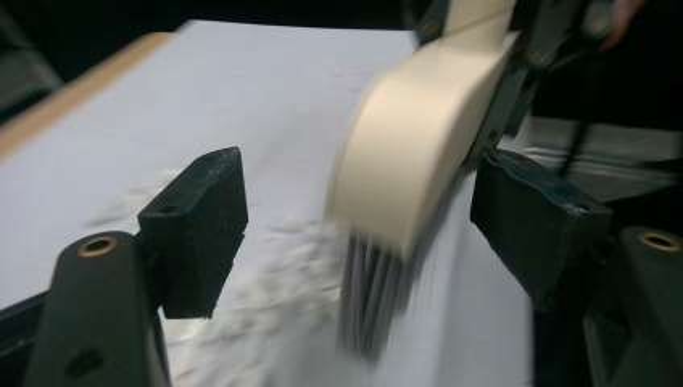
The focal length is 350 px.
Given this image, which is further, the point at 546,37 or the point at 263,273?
the point at 263,273

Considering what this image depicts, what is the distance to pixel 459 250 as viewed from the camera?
240mm

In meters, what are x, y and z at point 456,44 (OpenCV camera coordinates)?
(0.041, -0.053, 0.123)

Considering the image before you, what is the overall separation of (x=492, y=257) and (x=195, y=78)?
1.312ft

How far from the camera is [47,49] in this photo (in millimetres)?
1427

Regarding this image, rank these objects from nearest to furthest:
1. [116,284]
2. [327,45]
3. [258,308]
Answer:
[116,284]
[258,308]
[327,45]

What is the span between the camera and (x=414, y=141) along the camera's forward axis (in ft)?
0.313

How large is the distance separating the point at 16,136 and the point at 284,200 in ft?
1.208

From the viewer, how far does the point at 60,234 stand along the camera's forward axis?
0.922 feet

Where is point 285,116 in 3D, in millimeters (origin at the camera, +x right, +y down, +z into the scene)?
(-58, -80, 365)

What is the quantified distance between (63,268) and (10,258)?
291 mm

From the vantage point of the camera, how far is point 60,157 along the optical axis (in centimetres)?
35.3

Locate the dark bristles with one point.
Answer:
[371, 300]

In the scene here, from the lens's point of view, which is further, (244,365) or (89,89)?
(89,89)

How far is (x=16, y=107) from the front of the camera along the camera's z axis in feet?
4.771

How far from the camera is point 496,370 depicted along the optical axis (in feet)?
0.618

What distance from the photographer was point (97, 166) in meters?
0.337
